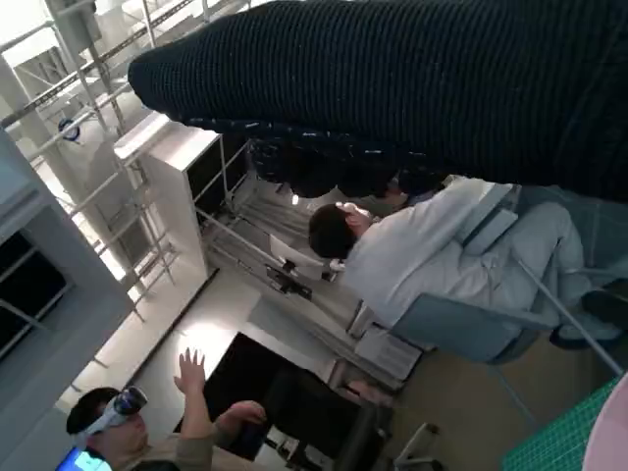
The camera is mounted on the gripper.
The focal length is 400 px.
Identify the one closer to the camera: the glove near (412,88) or point (426,209). The glove near (412,88).
How far does point (316,24) lie from the point of view of this shot, in cm? 6.8 cm.
How far off is point (181,88) from whoever took this picture, in cm? 8.0 cm.
How far from the camera would you say point (556,165) is, in cm? 6.1 cm.
What's the depth of point (235,31) in this frame, in cm? 7.4 cm.
In this picture, how far from the camera is point (283,70), in cm? 7.0 cm.
how far away is point (344,128) from the camera in this shot
(Unit: cm) 7.0 cm.
